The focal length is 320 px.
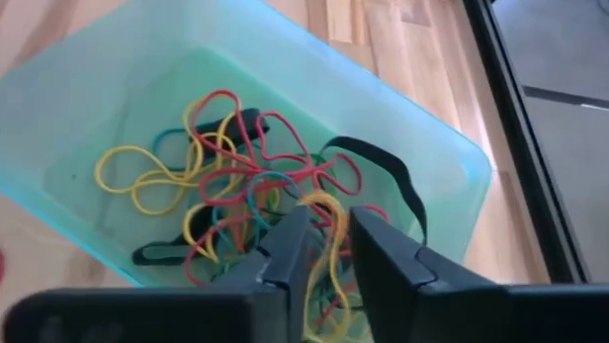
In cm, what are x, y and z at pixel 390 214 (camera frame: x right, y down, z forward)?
(6.8, 3.4, 25.5)

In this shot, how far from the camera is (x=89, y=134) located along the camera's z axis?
22.2 cm

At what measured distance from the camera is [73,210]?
20.1 cm

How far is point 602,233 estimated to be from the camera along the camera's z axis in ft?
4.724

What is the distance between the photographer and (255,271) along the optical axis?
0.064 m

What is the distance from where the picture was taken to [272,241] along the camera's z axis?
0.078 m

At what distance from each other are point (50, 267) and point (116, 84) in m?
0.130

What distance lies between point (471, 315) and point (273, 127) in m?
0.228

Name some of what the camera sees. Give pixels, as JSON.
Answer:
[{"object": "yellow band", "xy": [336, 215]}]

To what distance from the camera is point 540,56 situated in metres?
1.874

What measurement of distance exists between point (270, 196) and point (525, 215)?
23.4 cm

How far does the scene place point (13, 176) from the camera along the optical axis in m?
0.201

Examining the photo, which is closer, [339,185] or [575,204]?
[339,185]

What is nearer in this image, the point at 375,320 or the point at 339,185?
the point at 375,320

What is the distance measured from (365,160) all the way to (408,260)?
0.670 ft

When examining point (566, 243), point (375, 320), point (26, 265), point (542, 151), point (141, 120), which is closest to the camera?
point (375, 320)

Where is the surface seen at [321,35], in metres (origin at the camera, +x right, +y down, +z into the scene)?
(0.017, -0.135, 0.317)

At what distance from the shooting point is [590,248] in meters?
1.390
